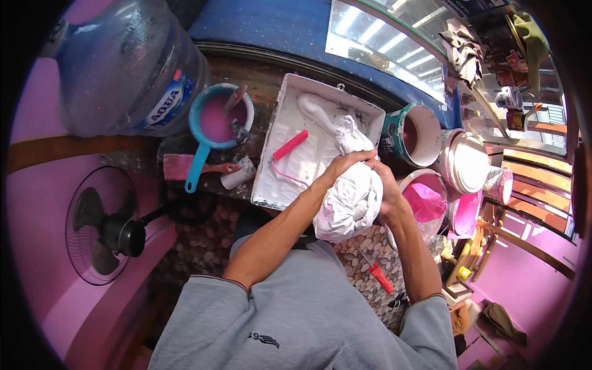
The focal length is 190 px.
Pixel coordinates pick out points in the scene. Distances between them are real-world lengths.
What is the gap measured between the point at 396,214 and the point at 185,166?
1.577 ft

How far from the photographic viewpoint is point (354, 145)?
1.069ft

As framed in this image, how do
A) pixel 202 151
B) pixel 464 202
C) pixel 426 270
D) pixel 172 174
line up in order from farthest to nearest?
pixel 464 202 > pixel 172 174 > pixel 202 151 > pixel 426 270

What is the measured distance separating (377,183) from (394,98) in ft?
1.141

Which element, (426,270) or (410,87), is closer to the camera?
(426,270)

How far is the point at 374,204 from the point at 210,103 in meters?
0.400

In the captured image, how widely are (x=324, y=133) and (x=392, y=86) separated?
0.264 metres

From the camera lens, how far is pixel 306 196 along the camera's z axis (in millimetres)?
316

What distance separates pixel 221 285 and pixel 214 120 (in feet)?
1.146

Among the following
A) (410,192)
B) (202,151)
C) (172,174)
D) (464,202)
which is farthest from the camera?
(464,202)

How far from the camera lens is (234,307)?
0.672 ft

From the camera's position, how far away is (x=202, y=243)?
4.211ft

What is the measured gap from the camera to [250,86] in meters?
0.453

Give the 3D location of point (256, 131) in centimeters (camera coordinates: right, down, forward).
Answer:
(-11.0, -15.7, 48.8)

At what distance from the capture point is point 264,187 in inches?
19.14

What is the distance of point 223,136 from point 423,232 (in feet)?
2.096

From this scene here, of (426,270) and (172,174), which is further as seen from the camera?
(172,174)

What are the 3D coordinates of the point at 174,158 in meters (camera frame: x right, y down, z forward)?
(-0.294, -0.075, 0.384)

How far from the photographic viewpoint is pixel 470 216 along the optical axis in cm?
48.0

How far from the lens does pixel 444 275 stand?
5.212ft

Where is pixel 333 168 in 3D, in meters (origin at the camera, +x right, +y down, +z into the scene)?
(0.060, -0.035, 0.316)

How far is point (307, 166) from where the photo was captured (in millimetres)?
498
